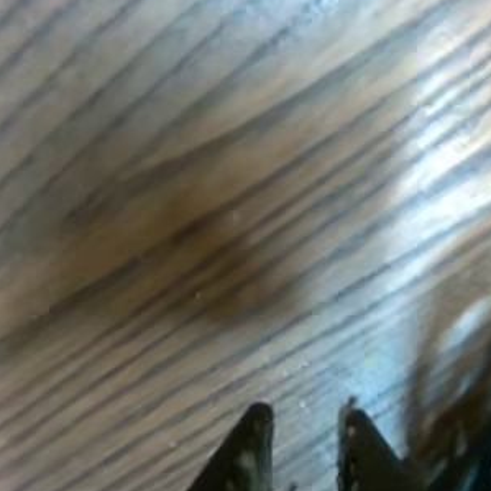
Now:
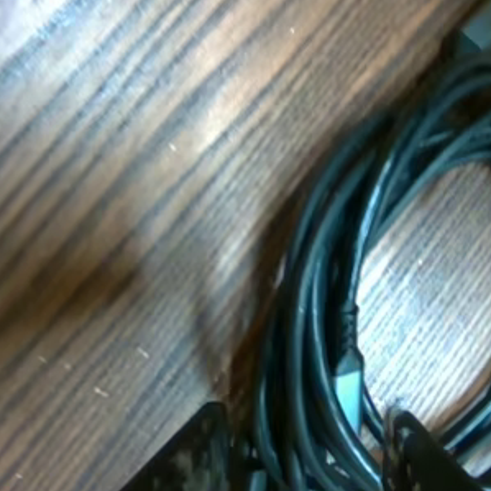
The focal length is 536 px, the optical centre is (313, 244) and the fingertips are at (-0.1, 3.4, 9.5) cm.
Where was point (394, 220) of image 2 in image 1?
out of view
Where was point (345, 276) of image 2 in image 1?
out of view
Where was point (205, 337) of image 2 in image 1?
[419, 389]
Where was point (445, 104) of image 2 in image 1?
out of view
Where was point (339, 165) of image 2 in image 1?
out of view
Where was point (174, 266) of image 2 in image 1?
[414, 312]
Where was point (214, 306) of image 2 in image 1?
[438, 362]
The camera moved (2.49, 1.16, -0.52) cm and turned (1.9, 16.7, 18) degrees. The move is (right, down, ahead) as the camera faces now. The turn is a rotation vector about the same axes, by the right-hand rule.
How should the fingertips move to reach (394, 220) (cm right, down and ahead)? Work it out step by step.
Match in image 1: out of view, so can't triangulate
Depth by eye: about 14.0 cm
Right of the camera = (x - centre x) * depth / focal length = (394 - 313) * 14.0 / 536 = 2.1 cm
Down from the camera = (y - centre y) * depth / focal length = (220 - 244) * 14.0 / 536 = -0.6 cm
From the fingertips = (right, down, depth) - fingertips = (2.1, -0.6, 14.0) - (-0.1, 3.4, 9.5) = (2.2, -4.0, 4.5) cm
Is that point where the fingertips would close? no
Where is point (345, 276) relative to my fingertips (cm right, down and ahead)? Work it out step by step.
Match in image 1: out of view, so can't triangulate
Depth by eye: about 12.8 cm
Right of the camera = (x - centre x) * depth / focal length = (345 - 313) * 12.8 / 536 = 0.8 cm
Down from the camera = (y - centre y) * depth / focal length = (276 - 244) * 12.8 / 536 = 0.8 cm
From the fingertips = (right, down, depth) - fingertips = (0.8, 0.8, 12.8) - (-0.1, 3.4, 9.5) = (0.9, -2.6, 3.3) cm
Is that point where the fingertips would close? no
